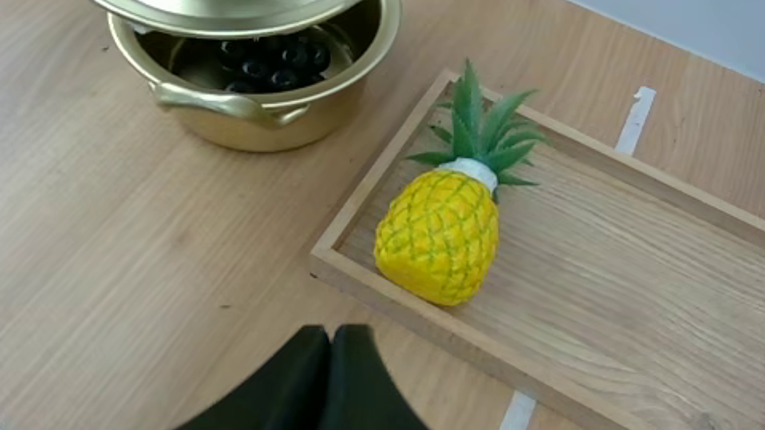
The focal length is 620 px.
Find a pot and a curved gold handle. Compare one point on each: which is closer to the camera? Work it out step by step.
Pot: at (285, 120), depth ≈ 33.4 cm
Curved gold handle: at (238, 106), depth ≈ 29.4 cm
Depths: 29.4 < 33.4
Closer to the camera: curved gold handle
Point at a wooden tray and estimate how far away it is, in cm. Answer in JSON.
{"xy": [644, 306], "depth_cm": 34.6}
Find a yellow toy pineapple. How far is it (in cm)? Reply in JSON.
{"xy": [438, 229], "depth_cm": 29.2}
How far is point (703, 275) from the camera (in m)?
0.360
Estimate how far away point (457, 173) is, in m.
0.321
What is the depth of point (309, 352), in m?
0.102
